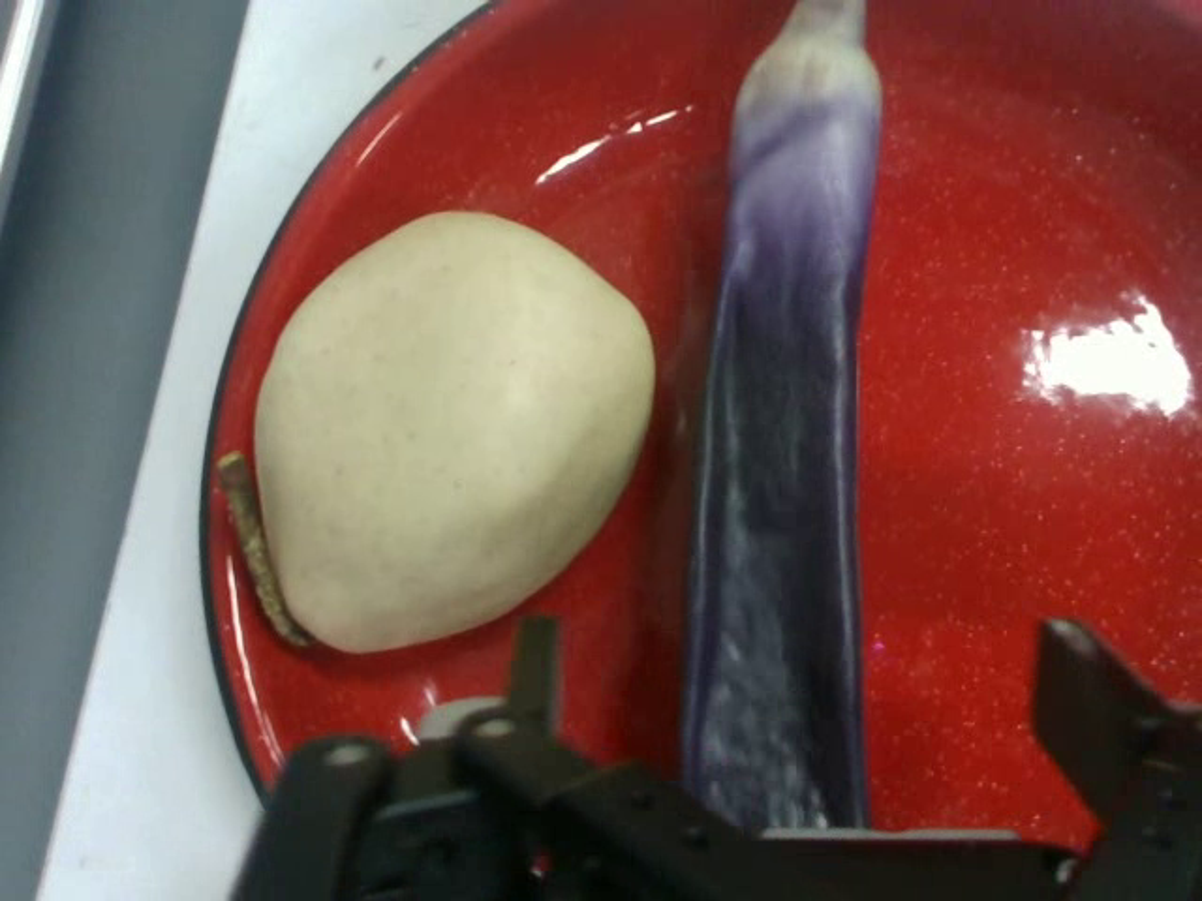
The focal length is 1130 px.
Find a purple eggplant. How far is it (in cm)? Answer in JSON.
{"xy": [787, 453], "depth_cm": 22.0}
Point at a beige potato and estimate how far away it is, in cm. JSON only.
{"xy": [449, 481], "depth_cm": 20.1}
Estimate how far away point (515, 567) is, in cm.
21.6
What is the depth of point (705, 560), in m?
0.221
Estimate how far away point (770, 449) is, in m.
0.221
